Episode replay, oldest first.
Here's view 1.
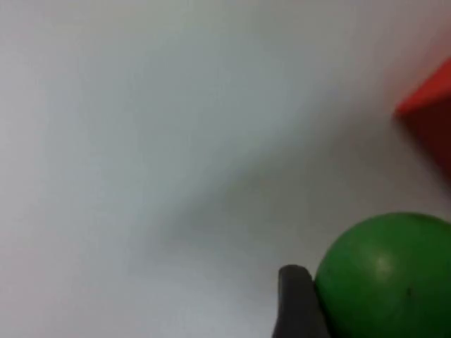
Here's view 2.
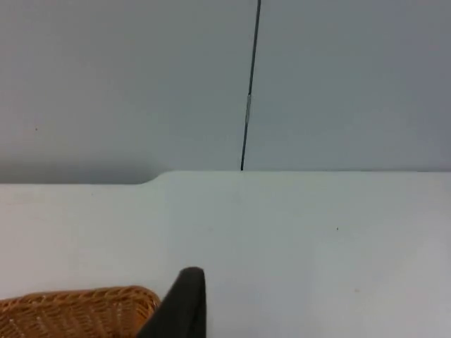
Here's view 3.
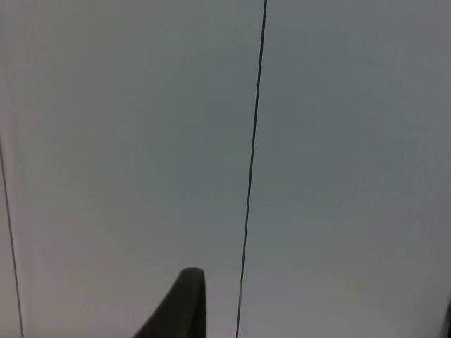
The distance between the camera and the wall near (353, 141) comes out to 597 mm.
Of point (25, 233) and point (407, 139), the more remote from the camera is point (25, 233).
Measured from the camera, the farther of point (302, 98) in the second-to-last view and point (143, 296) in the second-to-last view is point (302, 98) in the second-to-last view.
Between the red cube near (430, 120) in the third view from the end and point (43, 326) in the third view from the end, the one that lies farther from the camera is point (43, 326) in the third view from the end.
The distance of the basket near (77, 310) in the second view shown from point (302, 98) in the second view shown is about 367 mm.
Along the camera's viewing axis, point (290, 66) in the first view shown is 152 mm out.
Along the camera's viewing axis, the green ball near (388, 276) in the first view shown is 91 mm out.
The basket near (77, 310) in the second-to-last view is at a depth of 448 mm.
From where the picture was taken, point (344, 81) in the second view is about 543 mm away.
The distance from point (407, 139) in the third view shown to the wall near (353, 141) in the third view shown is 73 mm.
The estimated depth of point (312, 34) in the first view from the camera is 149 mm.
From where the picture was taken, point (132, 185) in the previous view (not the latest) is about 636 mm away.
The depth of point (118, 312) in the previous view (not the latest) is 456 mm.
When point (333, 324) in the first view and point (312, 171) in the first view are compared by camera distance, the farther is point (312, 171) in the first view.
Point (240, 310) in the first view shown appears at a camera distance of 162 mm.
